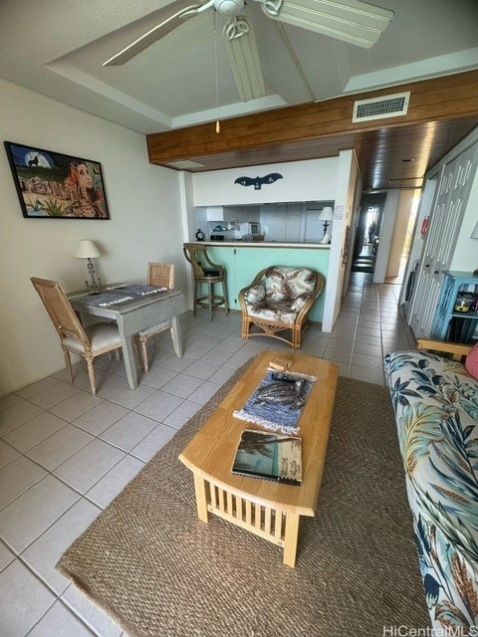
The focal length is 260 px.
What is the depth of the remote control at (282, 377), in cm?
165.7
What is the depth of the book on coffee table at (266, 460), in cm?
110.7
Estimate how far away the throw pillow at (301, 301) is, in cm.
304.7
